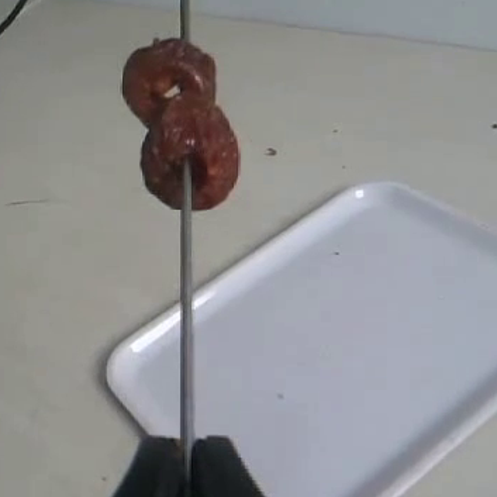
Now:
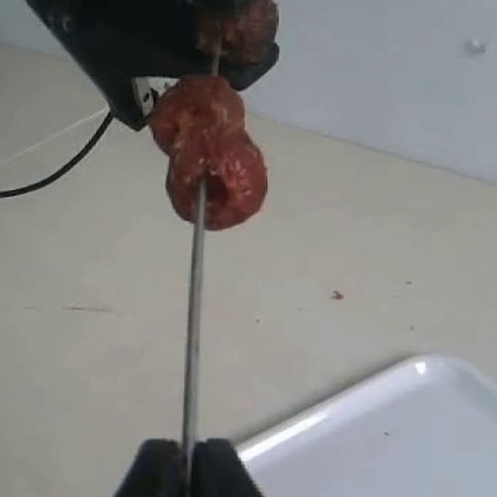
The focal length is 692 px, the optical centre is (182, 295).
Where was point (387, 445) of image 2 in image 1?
[340, 262]
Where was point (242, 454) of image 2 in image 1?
[210, 291]
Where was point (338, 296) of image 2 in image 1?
[272, 152]
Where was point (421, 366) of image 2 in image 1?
[360, 193]
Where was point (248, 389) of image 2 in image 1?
[203, 242]
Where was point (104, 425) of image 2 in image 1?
[72, 296]
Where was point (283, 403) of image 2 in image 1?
[239, 247]
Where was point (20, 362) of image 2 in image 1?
out of view
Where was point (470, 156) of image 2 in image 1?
[374, 13]
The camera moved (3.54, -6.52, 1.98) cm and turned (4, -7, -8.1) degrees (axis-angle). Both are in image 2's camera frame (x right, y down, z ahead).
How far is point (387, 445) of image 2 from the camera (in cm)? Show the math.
In image 1: (340, 262)
Lens distortion: small
With the camera's turn undone = (340, 262) rotated by (-4, 7, 8.1) degrees = (432, 339)
Disparity in y = 339 - 445 = -106 px
Pixels from centre = 339 - 295 = 44 px
Depth = (focal length * move down - pixels from centre * move ahead) / disparity = (692 * (-6.52) - 44 * 1.98) / (-106) = (-4511.84 - 87.12) / (-106) = -4598.96 / (-106) = 43.4 cm
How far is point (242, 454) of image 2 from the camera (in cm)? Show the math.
In image 1: (210, 291)
Lens distortion: small
With the camera's turn undone = (210, 291) rotated by (-4, 7, 8.1) degrees = (292, 350)
Disparity in y = 350 - 454 = -104 px
Pixels from centre = 350 - 295 = 55 px
Depth = (focal length * move down - pixels from centre * move ahead) / disparity = (692 * (-6.52) - 55 * 1.98) / (-104) = (-4511.84 - 108.9) / (-104) = -4620.74 / (-104) = 44.4 cm
